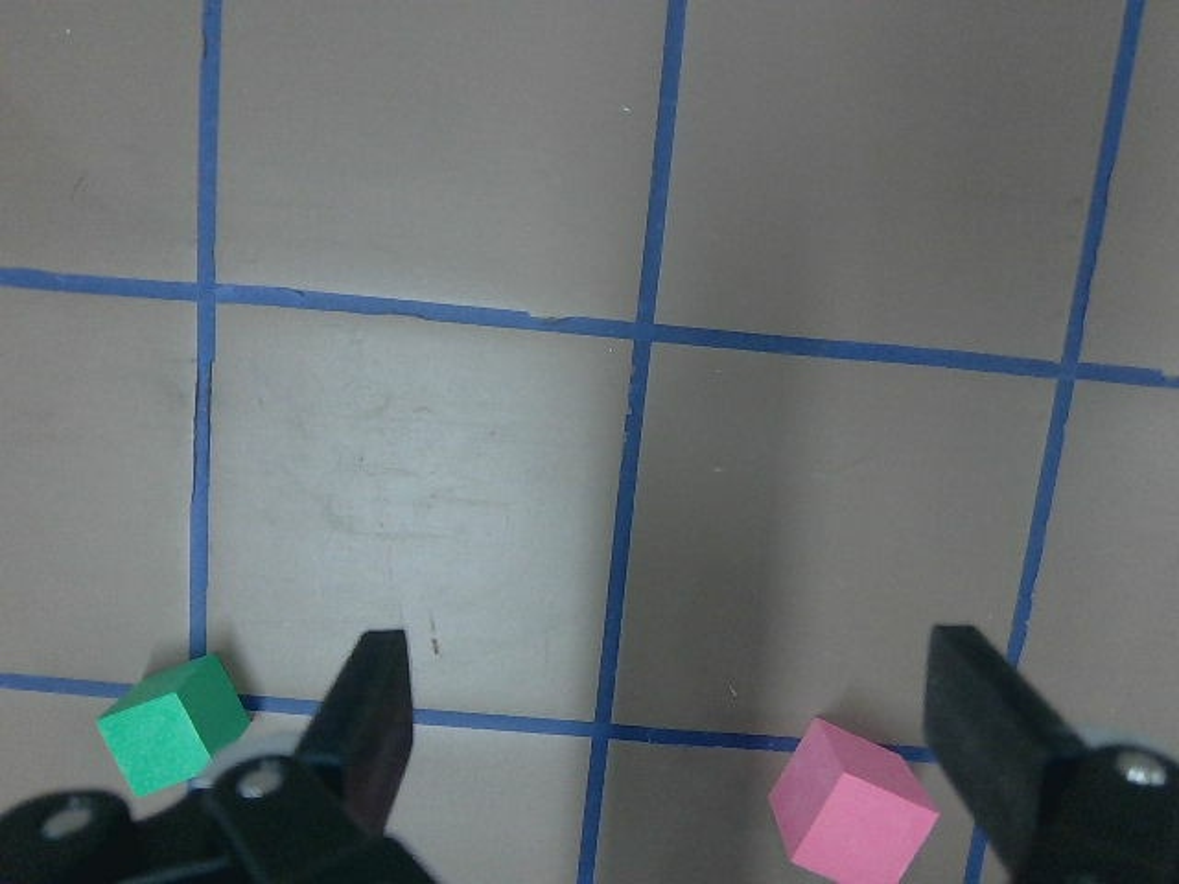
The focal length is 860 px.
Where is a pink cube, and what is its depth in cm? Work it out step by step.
Pixel: (853, 811)
Edge pixels: (781, 776), (919, 845)
Size in the image = √((919 - 781)² + (845 - 776)²) = 154 px
Physical size ≈ 8.2 cm
Distance from the camera = focal length × physical size / size in the image = 860 × 8.2 / 154 = 45.8 cm
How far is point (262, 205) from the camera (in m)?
0.453
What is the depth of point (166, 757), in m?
0.452
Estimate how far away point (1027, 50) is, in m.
0.452
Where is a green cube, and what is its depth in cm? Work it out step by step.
Pixel: (181, 713)
Edge pixels: (150, 677), (198, 773)
Size in the image = √((198 - 150)² + (773 - 677)²) = 107 px
Physical size ≈ 6.0 cm
Distance from the camera = focal length × physical size / size in the image = 860 × 6.0 / 107 = 48.2 cm
